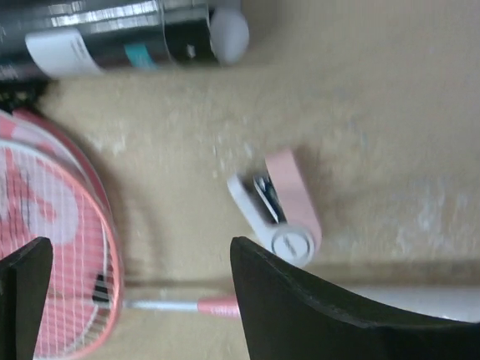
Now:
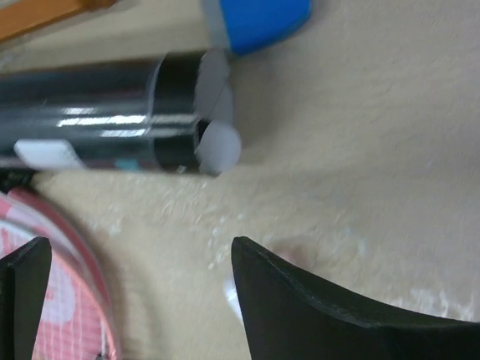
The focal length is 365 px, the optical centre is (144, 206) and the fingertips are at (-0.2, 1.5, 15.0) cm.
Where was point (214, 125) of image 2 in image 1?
[223, 12]
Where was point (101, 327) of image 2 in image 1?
[103, 244]
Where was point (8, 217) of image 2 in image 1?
[13, 137]
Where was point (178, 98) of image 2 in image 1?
out of view
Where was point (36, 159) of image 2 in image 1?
[45, 60]
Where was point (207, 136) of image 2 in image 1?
[217, 23]
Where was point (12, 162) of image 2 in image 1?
[20, 70]
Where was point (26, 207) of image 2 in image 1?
[31, 125]
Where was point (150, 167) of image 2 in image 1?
[161, 59]
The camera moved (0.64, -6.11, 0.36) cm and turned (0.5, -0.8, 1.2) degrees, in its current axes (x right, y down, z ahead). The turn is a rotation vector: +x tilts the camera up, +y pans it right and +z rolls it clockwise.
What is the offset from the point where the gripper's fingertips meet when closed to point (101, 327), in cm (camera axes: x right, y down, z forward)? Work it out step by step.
In image 1: (103, 244)
Lens distortion: small
Without the rotation = (103, 244) rotated by (-0.5, 0.8, -1.2) degrees = (109, 248)
Parallax in y = 248 - 327 = -79 px
Pixels from centre = 248 - 206 = 42 px
Depth = (focal length * move down - pixels from centre * move ahead) / parallax = (365 * (-6.11) - 42 * 0.36) / (-79) = (-2230.15 - 15.12) / (-79) = -2245.27 / (-79) = 28.4 cm
Right of the camera = (x - centre x) * depth / focal length = (101 - 144) * 28.4 / 365 = -3.3 cm
Down from the camera = (y - centre y) * depth / focal length = (327 - 206) * 28.4 / 365 = 9.4 cm
Offset = (right, down, depth) - fingertips = (-3.3, 9.4, 28.4) - (-0.2, 1.5, 15.0) = (-3.1, 7.9, 13.4) cm
Between the fingers? no
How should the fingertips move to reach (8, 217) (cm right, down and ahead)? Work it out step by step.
In image 1: (13, 137)
Lens distortion: small
Without the rotation = (13, 137) rotated by (-0.5, 0.8, -1.2) degrees = (18, 143)
Parallax in y = 143 - 217 = -74 px
Pixels from centre = 143 - 206 = -63 px
Depth = (focal length * move down - pixels from centre * move ahead) / parallax = (365 * (-6.11) - (-63) * 0.36) / (-74) = (-2230.15 - (-22.68)) / (-74) = -2207.47 / (-74) = 29.8 cm
Right of the camera = (x - centre x) * depth / focal length = (8 - 144) * 29.8 / 365 = -11.1 cm
Down from the camera = (y - centre y) * depth / focal length = (217 - 206) * 29.8 / 365 = 0.9 cm
Offset = (right, down, depth) - fingertips = (-11.1, 0.9, 29.8) - (-0.2, 1.5, 15.0) = (-10.9, -0.6, 14.8) cm
Between the fingers? no
